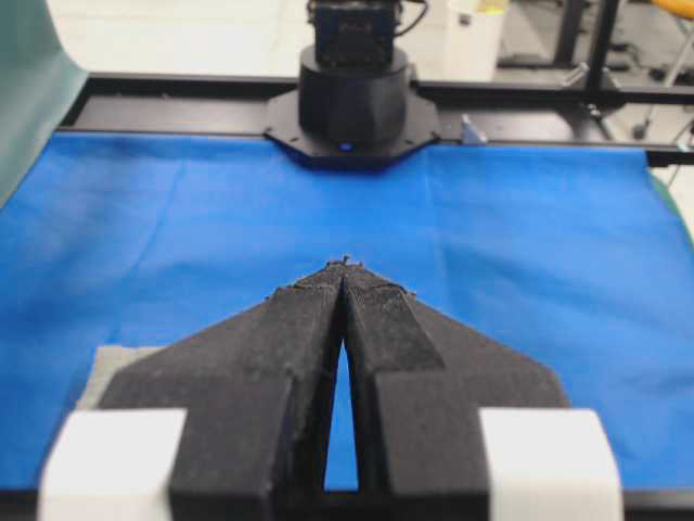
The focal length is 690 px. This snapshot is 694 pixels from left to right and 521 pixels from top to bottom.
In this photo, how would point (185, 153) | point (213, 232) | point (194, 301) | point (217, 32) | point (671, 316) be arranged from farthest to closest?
point (217, 32) → point (185, 153) → point (213, 232) → point (671, 316) → point (194, 301)

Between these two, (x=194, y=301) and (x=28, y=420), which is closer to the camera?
(x=28, y=420)

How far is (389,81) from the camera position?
0.768 meters

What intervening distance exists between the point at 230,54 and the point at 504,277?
3069mm

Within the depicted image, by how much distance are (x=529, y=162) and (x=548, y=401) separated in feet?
2.441

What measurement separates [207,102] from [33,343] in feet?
1.562

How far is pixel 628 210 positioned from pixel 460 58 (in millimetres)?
2608

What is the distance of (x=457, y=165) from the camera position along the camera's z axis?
2.586 ft

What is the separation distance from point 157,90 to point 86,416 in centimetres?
92.1

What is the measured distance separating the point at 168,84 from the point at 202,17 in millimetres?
3236

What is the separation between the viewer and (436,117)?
0.861 metres

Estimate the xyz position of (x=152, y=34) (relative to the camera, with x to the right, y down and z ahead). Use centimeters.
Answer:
(-97.9, -118.7, 368.8)

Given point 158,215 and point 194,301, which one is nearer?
point 194,301

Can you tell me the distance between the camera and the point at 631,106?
951 millimetres

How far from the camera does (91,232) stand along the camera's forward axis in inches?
26.53

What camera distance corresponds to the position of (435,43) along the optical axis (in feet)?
11.200

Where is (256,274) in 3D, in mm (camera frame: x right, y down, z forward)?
(-71, 16, 628)

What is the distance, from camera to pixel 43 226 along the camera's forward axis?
0.680 metres

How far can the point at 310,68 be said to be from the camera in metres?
0.771

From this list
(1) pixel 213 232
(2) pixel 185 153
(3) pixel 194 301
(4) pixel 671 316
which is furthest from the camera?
(2) pixel 185 153

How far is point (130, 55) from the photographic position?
3411 millimetres

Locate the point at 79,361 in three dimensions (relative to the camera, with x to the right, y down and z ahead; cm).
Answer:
(-3.6, 1.5, 9.8)
